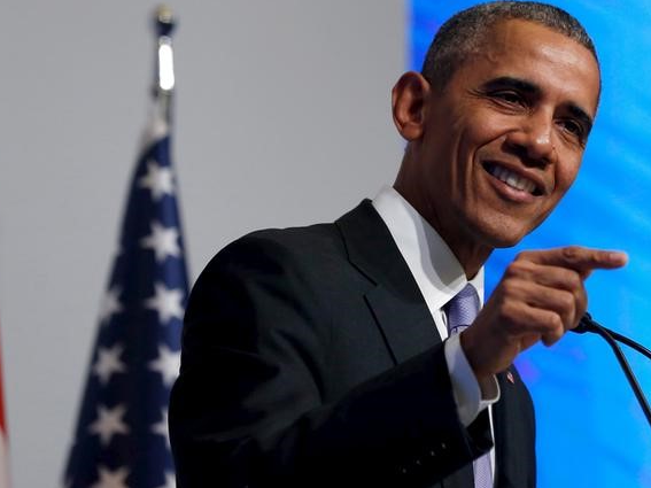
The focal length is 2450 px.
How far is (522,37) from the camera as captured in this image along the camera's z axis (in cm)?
386

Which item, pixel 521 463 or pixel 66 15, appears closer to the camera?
pixel 521 463

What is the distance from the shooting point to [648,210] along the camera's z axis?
6.74 metres

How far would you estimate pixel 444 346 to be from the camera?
2.66 m

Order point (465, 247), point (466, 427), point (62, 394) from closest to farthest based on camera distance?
point (466, 427) < point (465, 247) < point (62, 394)

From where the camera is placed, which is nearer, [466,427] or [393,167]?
[466,427]

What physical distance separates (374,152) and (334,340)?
408 centimetres

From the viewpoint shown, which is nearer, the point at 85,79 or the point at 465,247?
the point at 465,247

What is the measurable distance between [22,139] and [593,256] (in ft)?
12.1

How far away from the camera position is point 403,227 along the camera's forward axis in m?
3.74

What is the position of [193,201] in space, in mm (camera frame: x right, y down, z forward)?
(-352, -113, 6546)

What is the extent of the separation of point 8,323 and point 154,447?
0.60m

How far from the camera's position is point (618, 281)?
6.63 metres

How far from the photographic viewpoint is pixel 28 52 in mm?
6064

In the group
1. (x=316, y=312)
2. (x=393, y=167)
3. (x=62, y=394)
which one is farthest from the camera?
(x=393, y=167)

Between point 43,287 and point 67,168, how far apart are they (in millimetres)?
324

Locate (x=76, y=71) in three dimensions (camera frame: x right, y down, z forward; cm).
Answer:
(-63, -43, 619)

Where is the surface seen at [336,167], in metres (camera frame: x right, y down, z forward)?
(0.03, -0.22, 7.08)

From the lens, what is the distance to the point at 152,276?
18.6 feet

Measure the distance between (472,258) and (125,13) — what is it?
2764 mm

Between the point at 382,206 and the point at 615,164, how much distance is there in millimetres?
3107

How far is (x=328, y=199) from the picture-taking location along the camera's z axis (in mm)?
7027

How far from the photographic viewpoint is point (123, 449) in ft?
17.9
